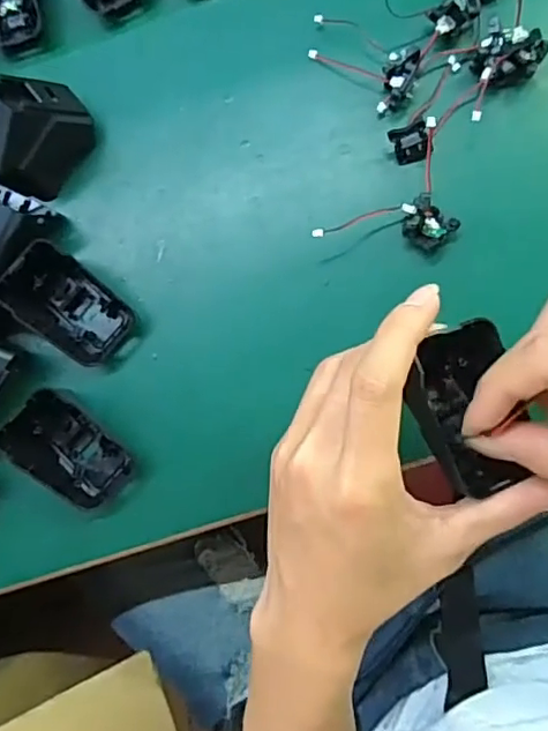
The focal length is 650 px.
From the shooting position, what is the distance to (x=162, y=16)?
0.392m

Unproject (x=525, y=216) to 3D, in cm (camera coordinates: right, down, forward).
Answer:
(14.4, -8.6, 36.1)

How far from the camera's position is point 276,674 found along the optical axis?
0.978ft

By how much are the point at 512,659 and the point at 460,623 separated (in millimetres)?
37

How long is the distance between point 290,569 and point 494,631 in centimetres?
24.0

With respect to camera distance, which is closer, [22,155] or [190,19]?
[22,155]

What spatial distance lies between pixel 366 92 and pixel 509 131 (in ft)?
0.279

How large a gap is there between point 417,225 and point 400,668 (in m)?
0.300

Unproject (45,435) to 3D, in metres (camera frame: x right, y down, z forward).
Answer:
(-0.126, 0.037, 0.363)

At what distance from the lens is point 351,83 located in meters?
0.364

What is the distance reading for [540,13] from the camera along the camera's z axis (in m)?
0.352

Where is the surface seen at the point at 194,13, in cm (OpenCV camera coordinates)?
(-5.0, -22.1, 38.8)

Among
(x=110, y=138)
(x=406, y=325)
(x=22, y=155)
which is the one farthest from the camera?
(x=110, y=138)

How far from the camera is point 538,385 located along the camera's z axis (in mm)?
227

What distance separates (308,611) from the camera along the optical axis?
0.271 m

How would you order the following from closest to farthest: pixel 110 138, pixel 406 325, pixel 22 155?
pixel 406 325
pixel 22 155
pixel 110 138

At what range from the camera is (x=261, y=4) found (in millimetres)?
378

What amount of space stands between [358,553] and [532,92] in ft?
0.896

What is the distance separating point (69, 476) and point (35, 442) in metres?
0.028

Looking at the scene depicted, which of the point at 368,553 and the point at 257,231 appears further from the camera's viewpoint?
the point at 257,231

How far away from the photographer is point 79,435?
14.94 inches

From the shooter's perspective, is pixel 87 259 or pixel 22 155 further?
pixel 87 259

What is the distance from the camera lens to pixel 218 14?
384 mm
